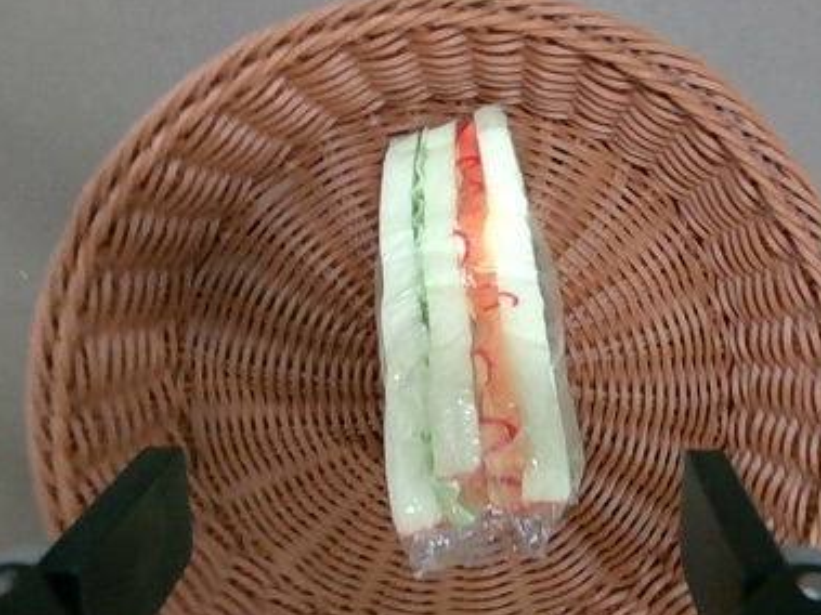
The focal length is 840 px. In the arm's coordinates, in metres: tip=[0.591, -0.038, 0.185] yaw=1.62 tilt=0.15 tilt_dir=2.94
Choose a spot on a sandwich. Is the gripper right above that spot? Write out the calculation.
Sandwich: pixel (466, 349)
Where the gripper would land: (450, 379)
Error right in the picture ≈ 0.004 m
Error up in the picture ≈ 0.007 m
Picture right, in the arm's axes = (cos(yaw), sin(yaw)) = (cos(1.62), sin(1.62)) = (-0.049, 0.999)
Picture up, in the arm's axes = (-sin(yaw), cos(yaw)) = (-0.999, -0.049)
Move = error right * picture right + error up * picture up = 0.004 * (-0.049, 0.999) + 0.007 * (-0.999, -0.049) = (-0.007, 0.004) m
Target = tip + move = (0.591, -0.038) + (-0.007, 0.004) = (0.584, -0.034) m
Distance to move = sqrt((-0.007)^2 + 0.004^2) = 0.008 m
Lined up (within 0.02 m)? 0.008 < 0.02, so yes
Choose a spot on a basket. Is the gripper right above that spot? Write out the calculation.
Basket: pixel (217, 228)
Where the gripper would land: (450, 379)
Error right in the picture ≈ -0.092 m
Error up in the picture ≈ 0.037 m
Picture right, in the arm's axes = (cos(yaw), sin(yaw)) = (cos(1.62), sin(1.62)) = (-0.049, 0.999)
Picture up, in the arm's axes = (-sin(yaw), cos(yaw)) = (-0.999, -0.049)
Move = error right * picture right + error up * picture up = -0.092 * (-0.049, 0.999) + 0.037 * (-0.999, -0.049) = (-0.032, -0.094) m
Target = tip + move = (0.591, -0.038) + (-0.032, -0.094) = (0.559, -0.132) m
Distance to move = sqrt((-0.032)^2 + (-0.094)^2) = 0.099 m
Lined up (within 0.02 m)? 0.099 >= 0.02, so no
